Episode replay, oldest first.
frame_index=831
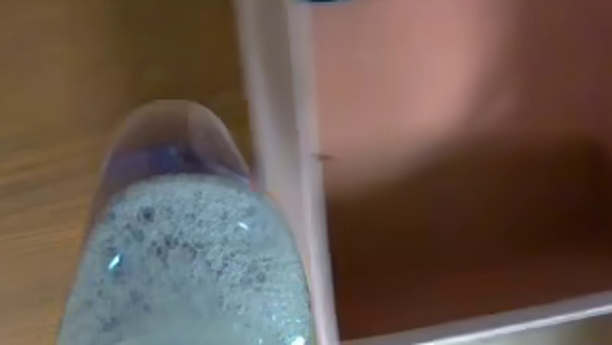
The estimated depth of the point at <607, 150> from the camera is 0.376 m.
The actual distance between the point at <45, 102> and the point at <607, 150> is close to 0.301 m.
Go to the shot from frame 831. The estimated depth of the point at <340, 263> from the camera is 0.351 m.
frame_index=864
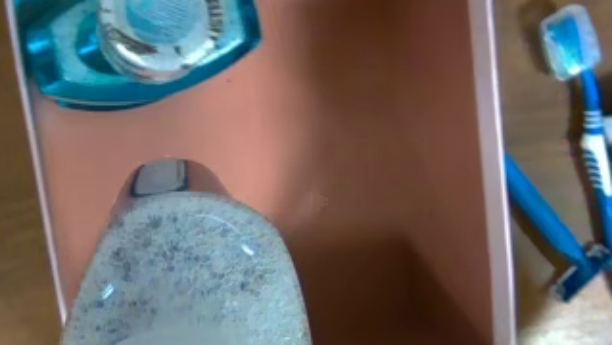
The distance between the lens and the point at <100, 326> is 0.092 m.
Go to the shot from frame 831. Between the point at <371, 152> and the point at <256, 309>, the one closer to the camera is the point at <256, 309>.
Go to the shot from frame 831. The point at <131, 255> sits 0.092 m from the camera.
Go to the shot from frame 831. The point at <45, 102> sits 0.293 m from the camera.
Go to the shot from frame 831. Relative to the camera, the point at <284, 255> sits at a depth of 0.102 m.
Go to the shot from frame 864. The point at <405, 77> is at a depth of 0.349 m.
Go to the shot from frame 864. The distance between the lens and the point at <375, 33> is 0.362 m.
